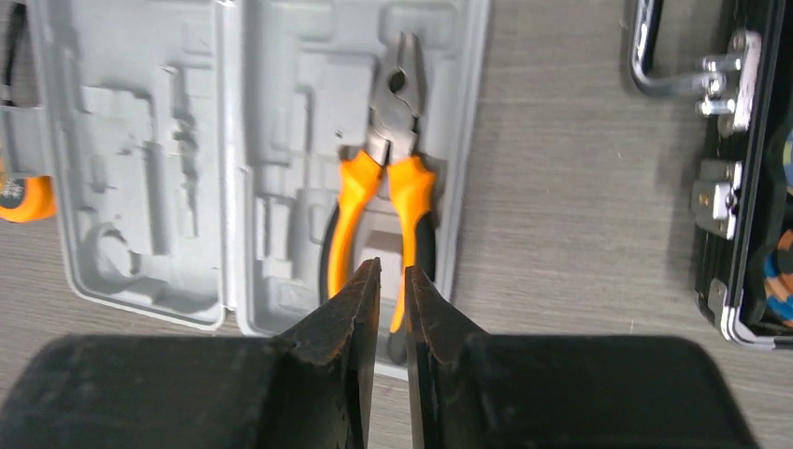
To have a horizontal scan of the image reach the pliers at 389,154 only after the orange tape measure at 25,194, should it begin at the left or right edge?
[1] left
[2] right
[1]
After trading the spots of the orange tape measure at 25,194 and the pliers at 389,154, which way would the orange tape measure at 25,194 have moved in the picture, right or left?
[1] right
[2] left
[1]
